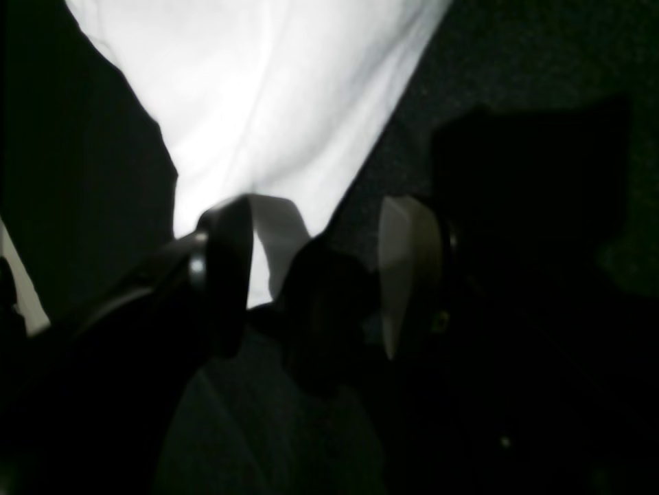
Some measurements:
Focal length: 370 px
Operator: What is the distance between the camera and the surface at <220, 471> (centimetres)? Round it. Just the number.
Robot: 22
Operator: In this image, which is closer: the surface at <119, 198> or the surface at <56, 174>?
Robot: surface at <119, 198>
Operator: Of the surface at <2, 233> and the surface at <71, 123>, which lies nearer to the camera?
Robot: surface at <71, 123>
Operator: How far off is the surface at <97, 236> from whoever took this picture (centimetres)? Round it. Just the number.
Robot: 27
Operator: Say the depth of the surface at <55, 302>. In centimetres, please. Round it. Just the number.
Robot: 37
